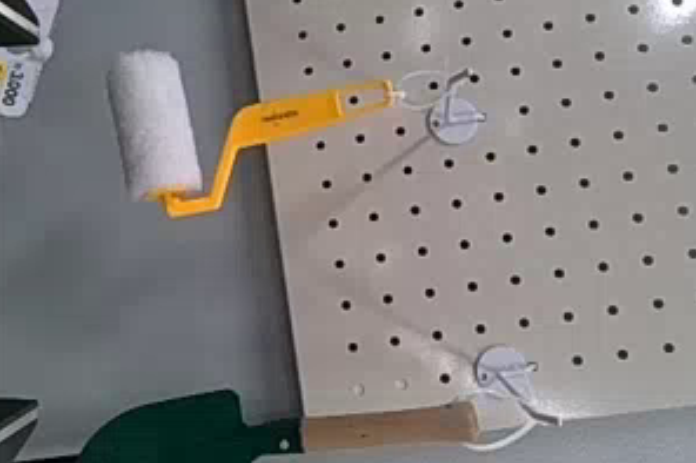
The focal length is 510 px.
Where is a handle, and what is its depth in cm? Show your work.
Position in the image: (436, 424)
Endpoints: (304, 439), (475, 421)
Size in pixels = √((475 - 304)² + (439 - 421)²) = 172 px
Actual size ≈ 8.6 cm
Distance from the camera = focal length × actual size / size in pixels = 510 × 8.6 / 172 = 25.5 cm
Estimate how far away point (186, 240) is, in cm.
40.9
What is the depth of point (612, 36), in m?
0.355
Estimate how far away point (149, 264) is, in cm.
41.1
